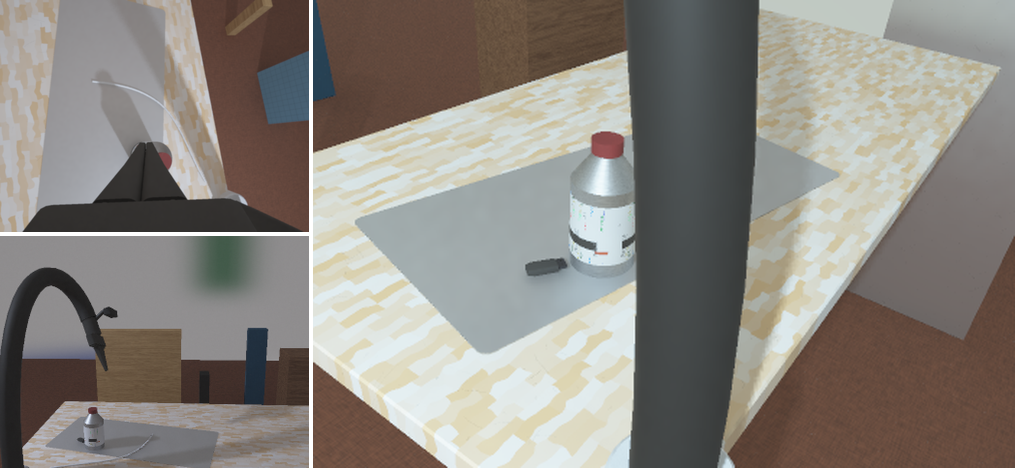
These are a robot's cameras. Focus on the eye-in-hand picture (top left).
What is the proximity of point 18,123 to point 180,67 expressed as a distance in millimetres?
394

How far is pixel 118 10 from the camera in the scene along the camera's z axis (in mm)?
455

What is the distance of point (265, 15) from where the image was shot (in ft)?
6.004

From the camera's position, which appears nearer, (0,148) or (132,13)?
(0,148)

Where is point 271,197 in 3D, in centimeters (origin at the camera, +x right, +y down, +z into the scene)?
(100.3, 70.4, 155.6)

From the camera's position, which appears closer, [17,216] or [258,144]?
[17,216]

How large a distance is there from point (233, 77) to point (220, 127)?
464mm

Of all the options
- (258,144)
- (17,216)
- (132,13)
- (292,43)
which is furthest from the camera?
(292,43)

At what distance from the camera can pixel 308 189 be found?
1695mm

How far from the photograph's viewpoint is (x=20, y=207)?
0.345m

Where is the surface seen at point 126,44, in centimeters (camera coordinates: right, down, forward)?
(-6.9, -17.9, 45.0)

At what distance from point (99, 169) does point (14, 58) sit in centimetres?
29.2

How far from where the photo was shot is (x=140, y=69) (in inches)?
17.81

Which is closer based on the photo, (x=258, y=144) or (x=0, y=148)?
(x=0, y=148)

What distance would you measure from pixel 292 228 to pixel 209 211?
0.352 m

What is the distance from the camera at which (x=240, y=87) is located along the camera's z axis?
161.2cm

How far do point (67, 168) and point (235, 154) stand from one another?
143.1 cm

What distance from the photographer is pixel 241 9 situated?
174.2 cm

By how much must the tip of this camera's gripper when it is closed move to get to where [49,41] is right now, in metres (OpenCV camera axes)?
(-0.224, -0.193, 0.220)

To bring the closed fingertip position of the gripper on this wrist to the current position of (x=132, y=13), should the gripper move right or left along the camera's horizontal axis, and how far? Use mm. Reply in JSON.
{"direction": "left", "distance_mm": 48}

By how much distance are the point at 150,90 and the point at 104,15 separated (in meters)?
0.215

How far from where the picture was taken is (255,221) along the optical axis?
0.367 meters

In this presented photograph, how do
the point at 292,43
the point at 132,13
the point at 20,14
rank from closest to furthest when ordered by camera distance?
1. the point at 20,14
2. the point at 132,13
3. the point at 292,43

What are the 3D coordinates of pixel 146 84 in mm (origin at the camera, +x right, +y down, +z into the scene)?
(-20, -79, 452)

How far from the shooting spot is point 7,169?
347mm

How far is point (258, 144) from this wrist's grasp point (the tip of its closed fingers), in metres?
1.701

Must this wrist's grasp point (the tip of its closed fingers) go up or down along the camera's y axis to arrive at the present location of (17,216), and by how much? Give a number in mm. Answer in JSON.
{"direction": "down", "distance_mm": 160}
